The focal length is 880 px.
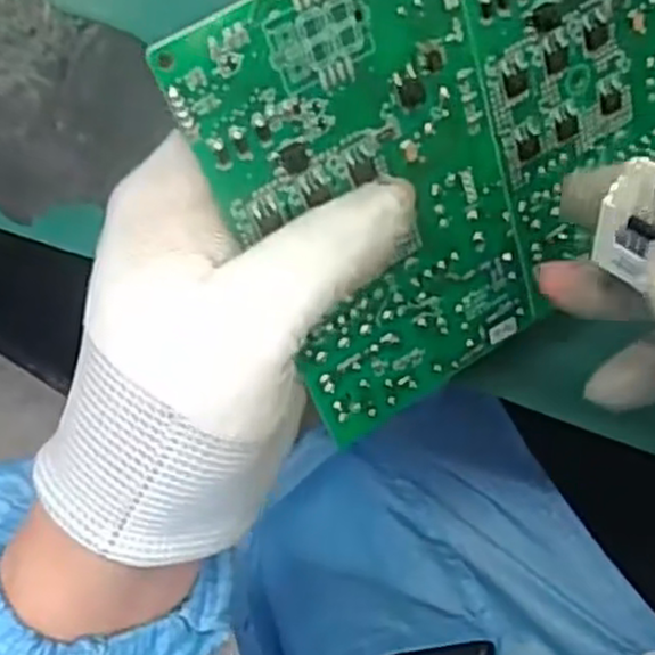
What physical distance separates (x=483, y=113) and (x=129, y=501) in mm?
142

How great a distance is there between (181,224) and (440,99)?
3.05 inches

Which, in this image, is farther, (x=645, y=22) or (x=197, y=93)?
(x=645, y=22)

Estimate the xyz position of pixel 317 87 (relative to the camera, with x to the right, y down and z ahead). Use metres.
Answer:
(-0.002, -0.059, 0.224)

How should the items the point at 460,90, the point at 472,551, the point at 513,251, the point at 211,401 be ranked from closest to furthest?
the point at 211,401, the point at 460,90, the point at 513,251, the point at 472,551

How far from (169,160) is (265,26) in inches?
1.55

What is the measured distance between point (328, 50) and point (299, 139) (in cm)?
2.2

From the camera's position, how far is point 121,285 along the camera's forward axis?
0.723 feet

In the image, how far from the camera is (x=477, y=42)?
0.783 ft

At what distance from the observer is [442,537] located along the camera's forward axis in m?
0.45

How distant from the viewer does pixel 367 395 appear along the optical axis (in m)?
0.28

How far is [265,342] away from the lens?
21.2 cm

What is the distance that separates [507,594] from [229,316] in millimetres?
280

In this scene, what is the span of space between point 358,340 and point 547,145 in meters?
0.08

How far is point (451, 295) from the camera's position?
27.4cm

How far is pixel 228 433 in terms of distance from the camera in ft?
0.69

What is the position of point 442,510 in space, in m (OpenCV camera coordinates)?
(0.062, 0.098, 0.462)

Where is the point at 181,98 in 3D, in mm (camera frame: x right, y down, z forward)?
(-33, -52, 210)

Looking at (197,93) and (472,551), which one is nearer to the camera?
(197,93)

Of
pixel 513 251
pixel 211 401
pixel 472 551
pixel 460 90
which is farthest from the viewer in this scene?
pixel 472 551

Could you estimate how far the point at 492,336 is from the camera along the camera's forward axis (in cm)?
29.0

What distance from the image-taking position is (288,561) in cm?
47.2

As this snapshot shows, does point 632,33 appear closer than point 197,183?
No
